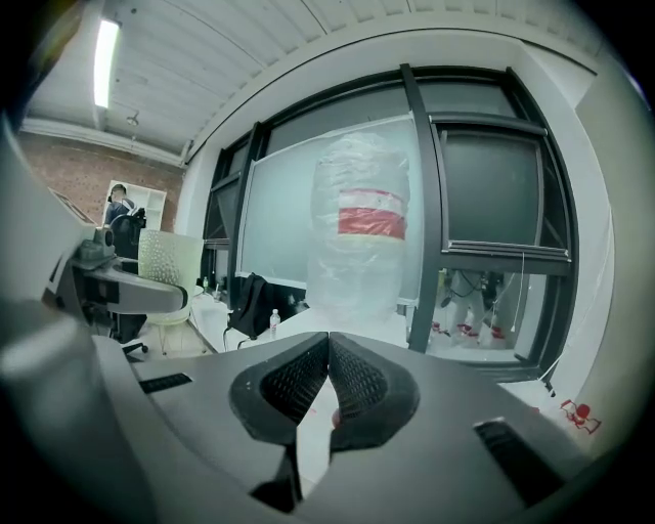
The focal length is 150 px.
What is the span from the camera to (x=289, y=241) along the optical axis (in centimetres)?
117.5

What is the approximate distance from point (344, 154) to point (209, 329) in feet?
5.423

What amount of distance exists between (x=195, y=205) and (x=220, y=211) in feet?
1.336

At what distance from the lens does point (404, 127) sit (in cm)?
78.2

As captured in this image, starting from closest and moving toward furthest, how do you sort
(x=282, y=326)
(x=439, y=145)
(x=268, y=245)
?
(x=282, y=326) < (x=439, y=145) < (x=268, y=245)

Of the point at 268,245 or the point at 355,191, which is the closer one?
the point at 355,191

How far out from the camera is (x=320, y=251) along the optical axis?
1.105 feet

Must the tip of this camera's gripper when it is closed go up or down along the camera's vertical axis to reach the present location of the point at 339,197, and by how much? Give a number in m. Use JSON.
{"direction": "up", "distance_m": 0.185}

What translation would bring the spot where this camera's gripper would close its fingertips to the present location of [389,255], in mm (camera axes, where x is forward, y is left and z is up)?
(214, -136, 59)

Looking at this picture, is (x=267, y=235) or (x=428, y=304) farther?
(x=267, y=235)

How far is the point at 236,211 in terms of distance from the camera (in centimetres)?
140.3

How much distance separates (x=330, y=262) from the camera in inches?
12.76

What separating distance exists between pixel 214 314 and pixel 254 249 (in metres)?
0.742

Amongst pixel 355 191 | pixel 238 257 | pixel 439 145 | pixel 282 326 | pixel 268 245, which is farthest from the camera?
pixel 238 257

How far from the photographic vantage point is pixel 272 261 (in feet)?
4.118

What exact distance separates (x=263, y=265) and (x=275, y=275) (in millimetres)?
179

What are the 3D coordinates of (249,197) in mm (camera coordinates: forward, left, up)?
(1458, 844, 644)

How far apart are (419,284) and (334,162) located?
0.733 metres

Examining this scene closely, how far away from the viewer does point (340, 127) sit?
41.95 inches

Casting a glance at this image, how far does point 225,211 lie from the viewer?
168.3cm

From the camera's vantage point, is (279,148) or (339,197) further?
(279,148)

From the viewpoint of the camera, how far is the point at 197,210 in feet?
5.508

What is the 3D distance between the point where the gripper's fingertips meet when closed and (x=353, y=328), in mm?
266

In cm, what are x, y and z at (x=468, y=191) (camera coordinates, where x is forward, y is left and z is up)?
(64.0, -75.8, 36.3)

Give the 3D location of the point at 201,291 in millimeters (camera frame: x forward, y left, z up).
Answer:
(1032, 1043, -268)

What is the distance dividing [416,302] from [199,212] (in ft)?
8.509

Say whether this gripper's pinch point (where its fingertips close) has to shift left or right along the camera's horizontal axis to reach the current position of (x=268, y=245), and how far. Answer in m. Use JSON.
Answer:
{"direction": "left", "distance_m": 0.520}
